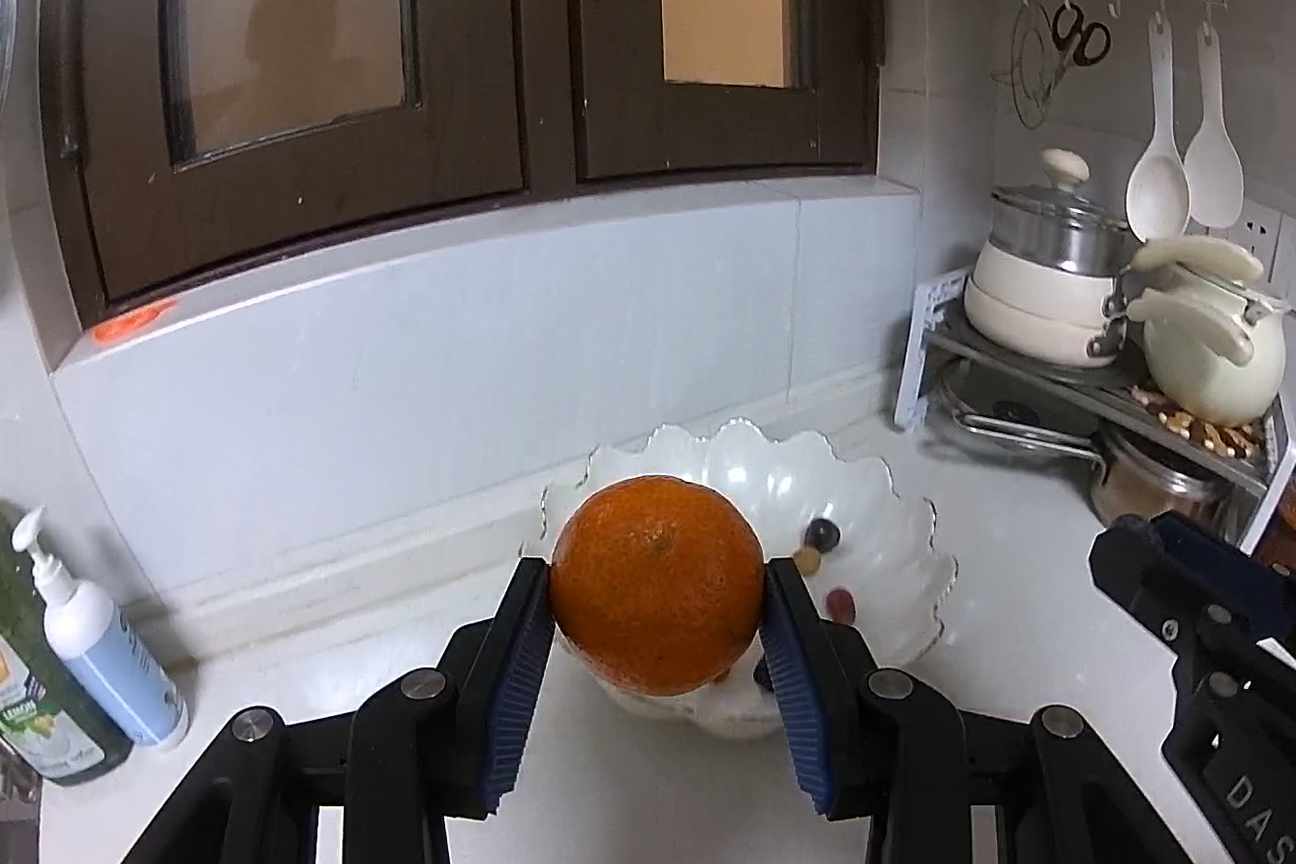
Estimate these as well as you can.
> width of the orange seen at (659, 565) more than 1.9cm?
Yep
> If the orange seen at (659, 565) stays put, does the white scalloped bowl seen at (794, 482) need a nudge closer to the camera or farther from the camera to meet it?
Closer
